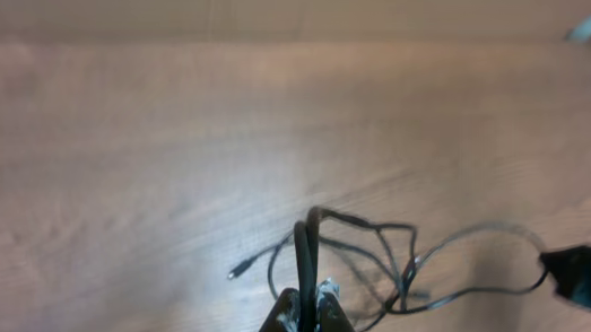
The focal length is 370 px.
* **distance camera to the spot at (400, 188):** 0.569 m
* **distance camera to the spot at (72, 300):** 0.407 m
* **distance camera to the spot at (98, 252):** 0.430 m
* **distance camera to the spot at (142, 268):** 0.436 m
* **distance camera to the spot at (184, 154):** 0.496 m
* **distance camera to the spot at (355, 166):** 0.560 m
